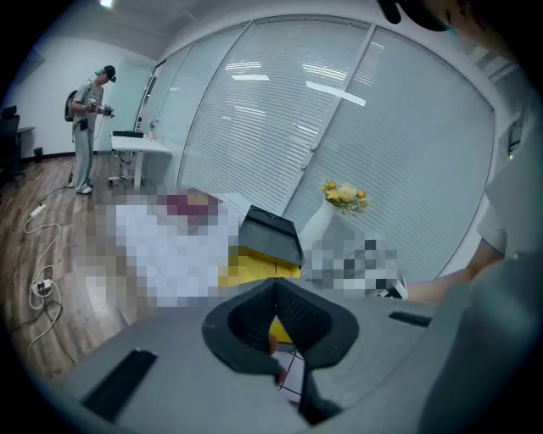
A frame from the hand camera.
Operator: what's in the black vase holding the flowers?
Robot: the vase is actually white, and it holds yellow and pale flowers with some greenery.
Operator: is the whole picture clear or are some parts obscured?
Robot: some parts are pixelated
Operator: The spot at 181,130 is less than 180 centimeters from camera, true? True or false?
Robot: true
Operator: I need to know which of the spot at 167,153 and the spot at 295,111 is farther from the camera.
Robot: spot at 167,153
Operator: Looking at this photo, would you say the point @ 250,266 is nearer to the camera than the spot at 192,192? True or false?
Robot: true
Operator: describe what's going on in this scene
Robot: a wide fisheye view shows an office-like room with a wood-look floor, glass partitions with blinds and a gripper in the foreground. someone in a cap with a backpack stands at the left near a white desk, and another person is partly visible at the right edge. a vase of flowers and a dark container sit near the middle, and parts of the image are pixelated.
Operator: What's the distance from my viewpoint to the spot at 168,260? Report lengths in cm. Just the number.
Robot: 23.5
